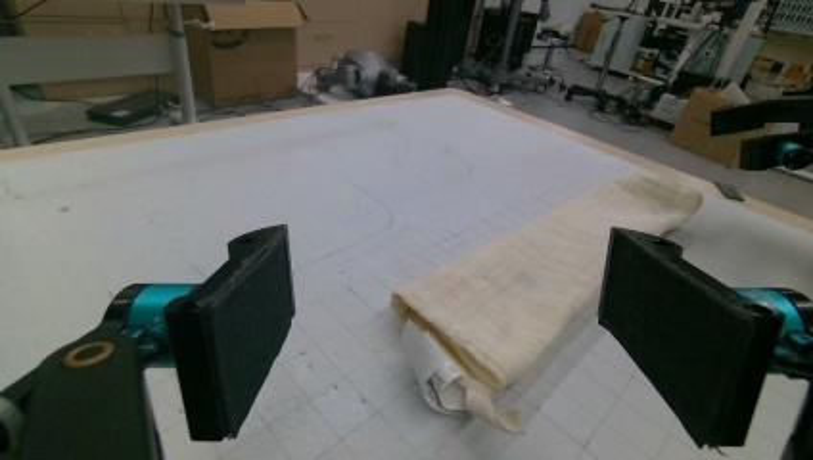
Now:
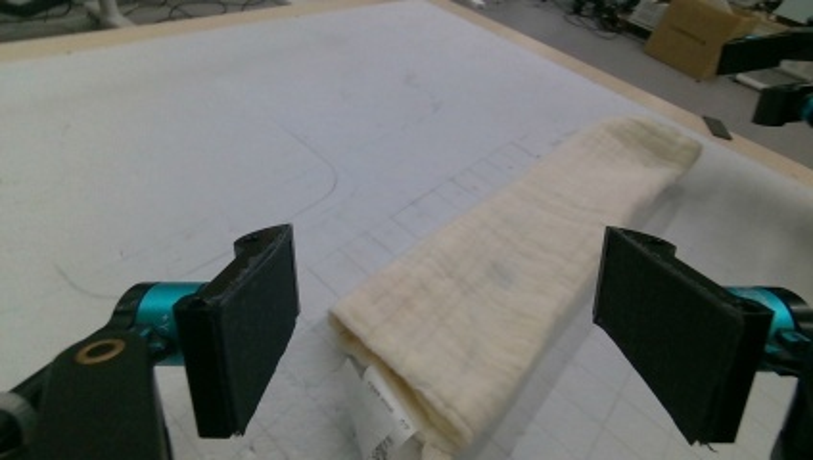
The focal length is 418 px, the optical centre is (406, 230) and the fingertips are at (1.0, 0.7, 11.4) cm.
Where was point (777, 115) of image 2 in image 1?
[759, 161]
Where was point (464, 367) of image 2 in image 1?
[498, 339]
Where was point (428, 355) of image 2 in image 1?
[469, 327]
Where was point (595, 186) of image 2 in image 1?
[606, 224]
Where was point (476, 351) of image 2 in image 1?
[507, 330]
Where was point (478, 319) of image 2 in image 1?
[509, 309]
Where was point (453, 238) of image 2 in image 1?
[487, 253]
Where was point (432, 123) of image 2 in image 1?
[468, 182]
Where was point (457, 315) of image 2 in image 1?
[491, 305]
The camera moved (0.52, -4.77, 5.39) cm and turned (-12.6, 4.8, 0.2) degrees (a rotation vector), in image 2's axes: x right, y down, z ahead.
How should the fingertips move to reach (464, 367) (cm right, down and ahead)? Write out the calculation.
Same point in image 1: (498, 339)
Lens distortion: small
With the camera's turn undone = (498, 339) rotated by (12.6, -4.8, -0.2) degrees = (460, 244)
Disparity in y = 244 - 367 = -123 px
Pixels from centre = 244 - 230 = 14 px
Depth = (focal length * move down - pixels from centre * move ahead) / disparity = (418 * (-4.77) - 14 * 5.39) / (-123) = (-1993.86 - 75.46) / (-123) = -2069.32 / (-123) = 16.8 cm
Right of the camera = (x - centre x) * depth / focal length = (464 - 406) * 16.8 / 418 = 2.3 cm
Down from the camera = (y - centre y) * depth / focal length = (367 - 230) * 16.8 / 418 = 5.5 cm
Offset = (right, down, depth) - fingertips = (2.3, 5.5, 16.8) - (1.0, 0.7, 11.4) = (1.3, 4.8, 5.4) cm
Is that point where the fingertips would close? no
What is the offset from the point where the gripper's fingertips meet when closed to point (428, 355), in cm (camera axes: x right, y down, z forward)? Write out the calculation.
Same point in image 1: (469, 327)
Lens distortion: small
With the camera's turn undone = (469, 327) rotated by (12.6, -4.8, -0.2) degrees = (432, 233)
Disparity in y = 233 - 355 = -122 px
Pixels from centre = 233 - 230 = 3 px
Depth = (focal length * move down - pixels from centre * move ahead) / disparity = (418 * (-4.77) - 3 * 5.39) / (-122) = (-1993.86 - 16.17) / (-122) = -2010.03 / (-122) = 16.5 cm
Right of the camera = (x - centre x) * depth / focal length = (428 - 406) * 16.5 / 418 = 0.9 cm
Down from the camera = (y - centre y) * depth / focal length = (355 - 230) * 16.5 / 418 = 4.9 cm
Offset = (right, down, depth) - fingertips = (0.9, 4.9, 16.5) - (1.0, 0.7, 11.4) = (-0.1, 4.2, 5.1) cm
Is that point where the fingertips would close? no
